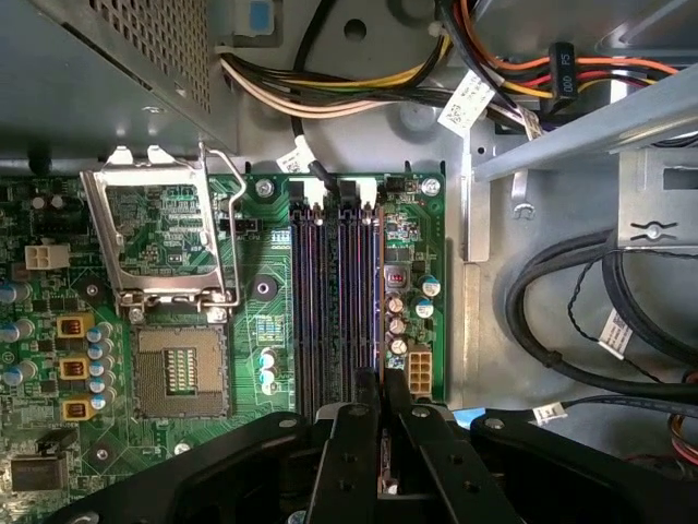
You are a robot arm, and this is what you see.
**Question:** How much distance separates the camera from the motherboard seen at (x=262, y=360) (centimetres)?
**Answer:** 18.8 centimetres, roughly.

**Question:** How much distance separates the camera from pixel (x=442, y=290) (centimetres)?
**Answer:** 19.4 centimetres, roughly.

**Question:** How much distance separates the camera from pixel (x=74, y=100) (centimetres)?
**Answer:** 10.9 centimetres, roughly.

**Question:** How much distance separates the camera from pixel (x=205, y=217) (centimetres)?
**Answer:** 16.8 centimetres, roughly.

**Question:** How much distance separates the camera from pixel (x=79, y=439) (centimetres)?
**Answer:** 19.2 centimetres, roughly.

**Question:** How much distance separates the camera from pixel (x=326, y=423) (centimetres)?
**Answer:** 12.0 centimetres, roughly.

